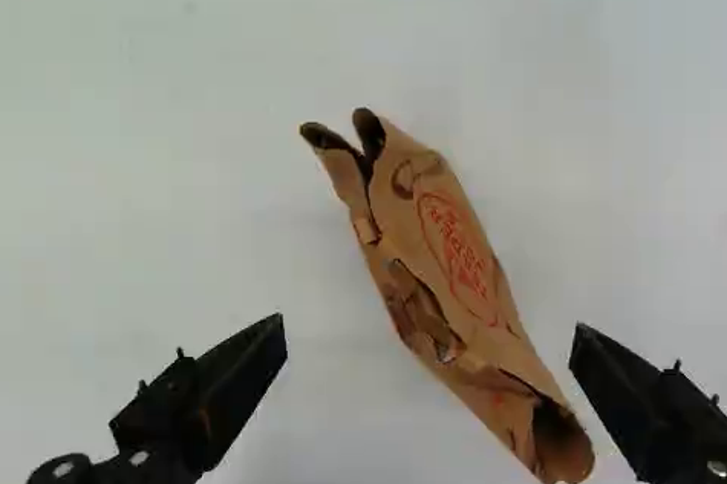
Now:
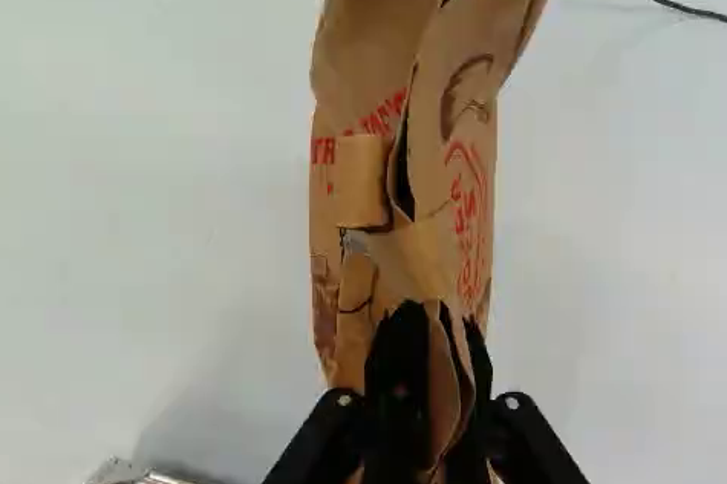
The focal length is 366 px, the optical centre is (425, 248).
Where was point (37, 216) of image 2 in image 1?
[67, 342]
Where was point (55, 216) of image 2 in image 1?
[83, 338]
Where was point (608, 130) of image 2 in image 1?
[602, 89]
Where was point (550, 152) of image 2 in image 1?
[544, 131]
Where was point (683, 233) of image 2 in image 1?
[720, 173]
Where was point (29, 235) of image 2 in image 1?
[65, 361]
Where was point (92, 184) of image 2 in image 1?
[107, 298]
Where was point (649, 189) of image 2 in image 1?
[667, 137]
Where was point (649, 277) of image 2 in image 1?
[696, 233]
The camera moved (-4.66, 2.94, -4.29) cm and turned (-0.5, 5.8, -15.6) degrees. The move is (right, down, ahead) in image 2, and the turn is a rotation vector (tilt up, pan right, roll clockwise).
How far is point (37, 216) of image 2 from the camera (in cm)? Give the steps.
Match in image 1: (67, 342)
Lens distortion: too large to triangulate
Depth ≈ 58.1 cm
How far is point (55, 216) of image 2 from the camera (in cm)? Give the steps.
Match in image 1: (83, 338)
Lens distortion: small
With the camera's turn undone = (83, 338) rotated by (0.5, -5.8, 15.6) degrees = (-6, 233)
Shift in x = -6 − 55 = -61 px
Pixels from centre = -6 − 425 = -431 px
Depth = (focal length × move right − pixels from centre × move ahead) / shift = (366 × (-4.66) − (-431) × (-4.29)) / (-61) = (-1705.56 − 1848.99) / (-61) = -3554.55 / (-61) = 58.3 cm
